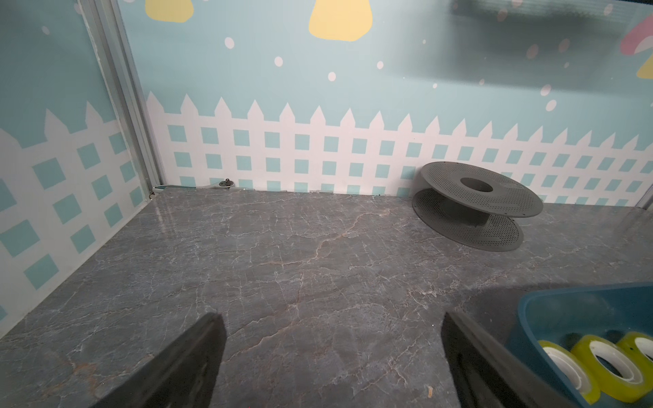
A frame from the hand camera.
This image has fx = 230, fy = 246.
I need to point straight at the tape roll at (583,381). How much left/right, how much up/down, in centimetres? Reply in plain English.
Move 23.2 cm to the right and 14.6 cm down.
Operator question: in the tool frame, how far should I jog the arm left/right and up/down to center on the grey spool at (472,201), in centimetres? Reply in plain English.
The alignment correction needed for the grey spool at (472,201) in the tool frame is 22.7 cm to the right and 8.1 cm down.
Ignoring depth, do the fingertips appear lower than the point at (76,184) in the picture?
Yes.
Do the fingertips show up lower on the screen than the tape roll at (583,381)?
No.
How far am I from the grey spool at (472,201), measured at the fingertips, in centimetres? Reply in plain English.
Around 35.1 cm, I'd say.
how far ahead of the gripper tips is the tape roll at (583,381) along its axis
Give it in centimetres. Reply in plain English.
About 5.2 cm along the axis.
